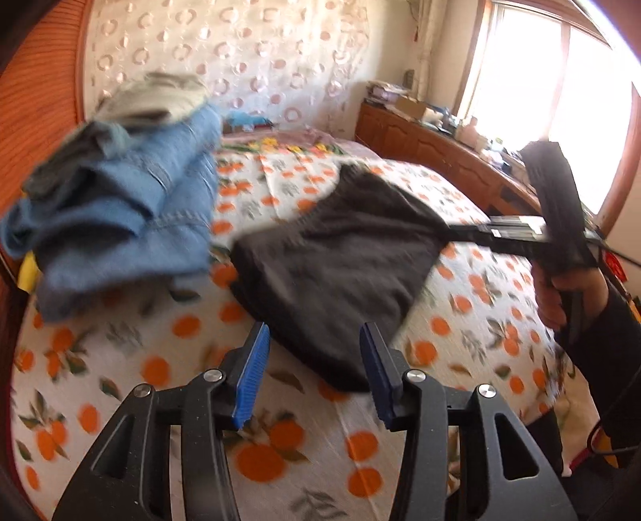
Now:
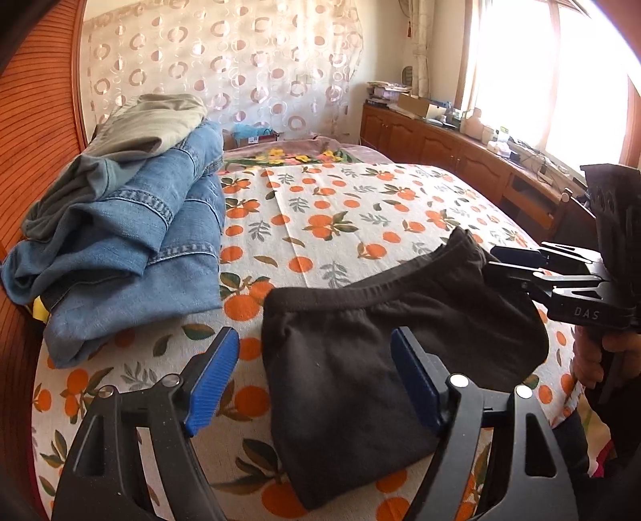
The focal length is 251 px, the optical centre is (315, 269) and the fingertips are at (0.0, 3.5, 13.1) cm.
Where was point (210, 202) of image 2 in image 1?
[206, 179]
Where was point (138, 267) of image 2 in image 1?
[136, 228]
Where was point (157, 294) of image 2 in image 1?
[151, 254]
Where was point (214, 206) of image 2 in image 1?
[209, 183]
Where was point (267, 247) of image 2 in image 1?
[256, 224]
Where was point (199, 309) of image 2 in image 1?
[189, 271]
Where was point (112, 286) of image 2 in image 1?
[109, 244]
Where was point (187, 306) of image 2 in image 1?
[179, 268]
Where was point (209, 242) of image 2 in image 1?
[203, 214]
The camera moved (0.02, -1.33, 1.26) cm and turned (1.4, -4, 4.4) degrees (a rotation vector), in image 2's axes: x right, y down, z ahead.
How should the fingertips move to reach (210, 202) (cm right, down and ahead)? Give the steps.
In image 1: (206, 179)
Lens distortion: too large to triangulate
Estimated depth ≈ 20.9 cm
Right of the camera ≈ -9.6 cm
Down from the camera ≈ -6.1 cm
From the fingertips = (right, down, depth) − fingertips = (-9.6, -6.1, 20.9) − (0.0, 3.5, 13.1) = (-9.6, -9.6, 7.8) cm
Between the fingers? no
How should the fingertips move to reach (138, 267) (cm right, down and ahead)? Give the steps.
In image 1: (136, 228)
Lens distortion: too large to triangulate
Estimated depth ≈ 11.9 cm
Right of the camera ≈ -10.3 cm
Down from the camera ≈ -0.1 cm
From the fingertips = (right, down, depth) − fingertips = (-10.3, -0.1, 11.9) − (0.0, 3.5, 13.1) = (-10.3, -3.6, -1.2) cm
Between the fingers? no
